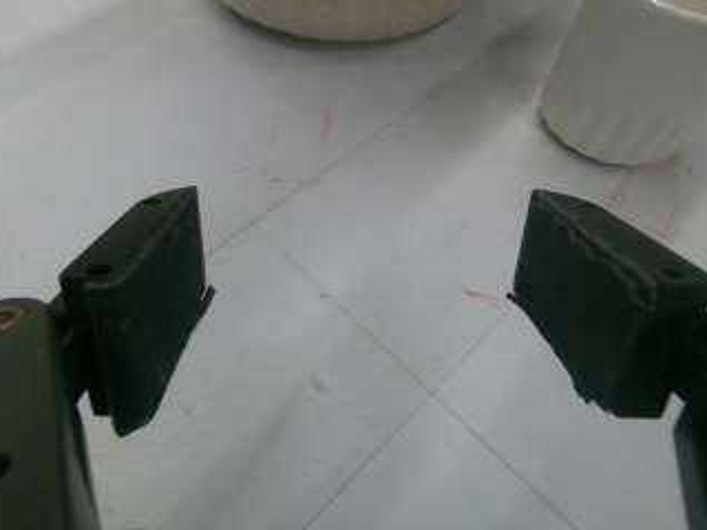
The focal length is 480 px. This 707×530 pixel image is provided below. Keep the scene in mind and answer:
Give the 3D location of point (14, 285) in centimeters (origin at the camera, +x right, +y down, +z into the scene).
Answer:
(-12.3, 0.8, 16.7)

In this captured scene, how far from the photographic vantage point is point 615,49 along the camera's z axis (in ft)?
0.569

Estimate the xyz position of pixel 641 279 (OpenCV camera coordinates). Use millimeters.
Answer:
(46, 2, 79)

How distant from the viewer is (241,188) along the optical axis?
0.196 m

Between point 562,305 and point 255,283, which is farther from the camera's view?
point 255,283

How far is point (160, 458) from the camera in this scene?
0.142 meters

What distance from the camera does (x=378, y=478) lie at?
0.144 meters

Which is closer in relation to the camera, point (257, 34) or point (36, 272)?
point (36, 272)

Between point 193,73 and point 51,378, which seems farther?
point 193,73

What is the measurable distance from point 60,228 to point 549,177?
20.1 centimetres

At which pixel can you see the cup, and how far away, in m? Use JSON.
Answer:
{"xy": [648, 76], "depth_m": 0.172}

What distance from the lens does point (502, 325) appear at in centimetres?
17.2

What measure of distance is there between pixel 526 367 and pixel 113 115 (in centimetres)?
20.3

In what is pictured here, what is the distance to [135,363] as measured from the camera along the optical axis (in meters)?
0.077

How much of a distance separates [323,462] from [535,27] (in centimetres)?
24.6

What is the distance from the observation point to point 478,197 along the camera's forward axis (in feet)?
0.660

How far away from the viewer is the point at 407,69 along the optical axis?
0.785ft

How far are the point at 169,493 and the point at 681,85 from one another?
0.704 feet
